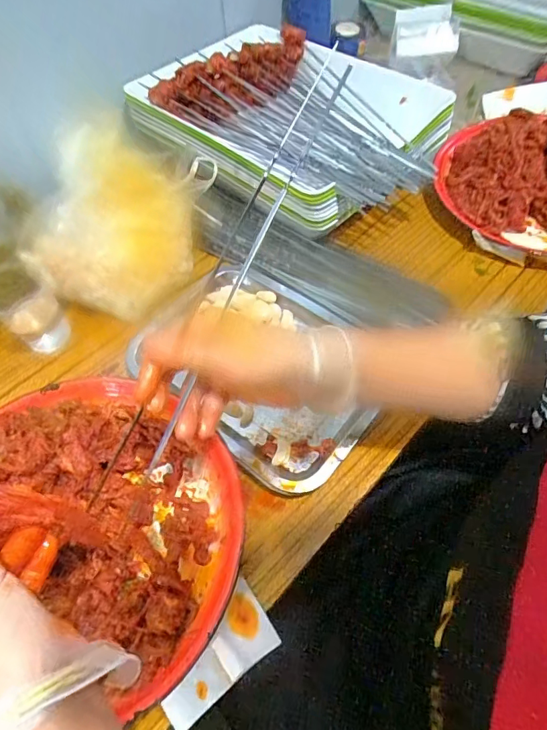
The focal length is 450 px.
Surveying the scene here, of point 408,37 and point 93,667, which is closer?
point 93,667

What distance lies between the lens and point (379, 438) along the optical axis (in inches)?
16.99

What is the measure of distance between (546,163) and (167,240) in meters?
0.494

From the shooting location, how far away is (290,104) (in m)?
0.645

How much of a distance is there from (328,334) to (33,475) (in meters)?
0.259

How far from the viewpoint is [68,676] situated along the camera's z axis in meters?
0.193

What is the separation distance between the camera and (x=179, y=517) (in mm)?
393

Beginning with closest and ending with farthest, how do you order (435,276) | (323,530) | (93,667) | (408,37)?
(93,667)
(323,530)
(435,276)
(408,37)

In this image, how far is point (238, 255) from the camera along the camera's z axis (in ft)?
1.913

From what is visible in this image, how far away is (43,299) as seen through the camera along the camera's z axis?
50.4 centimetres

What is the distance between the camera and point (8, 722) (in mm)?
179

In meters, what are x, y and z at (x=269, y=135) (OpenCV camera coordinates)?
(-0.005, -0.314, 0.620)

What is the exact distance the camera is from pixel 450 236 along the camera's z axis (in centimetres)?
60.6

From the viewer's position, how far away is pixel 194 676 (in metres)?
0.334

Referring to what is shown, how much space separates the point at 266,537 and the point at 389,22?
38.20 inches

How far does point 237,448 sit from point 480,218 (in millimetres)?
437

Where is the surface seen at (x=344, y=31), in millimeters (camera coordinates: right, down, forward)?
(131, -614, 841)

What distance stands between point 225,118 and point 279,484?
1.656 ft

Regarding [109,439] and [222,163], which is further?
[222,163]

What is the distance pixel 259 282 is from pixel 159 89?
1.028 feet

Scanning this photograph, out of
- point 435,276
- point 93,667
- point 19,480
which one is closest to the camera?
point 93,667

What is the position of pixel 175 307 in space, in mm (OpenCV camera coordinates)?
(-113, -66, 521)

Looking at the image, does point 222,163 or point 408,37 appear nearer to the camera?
point 222,163
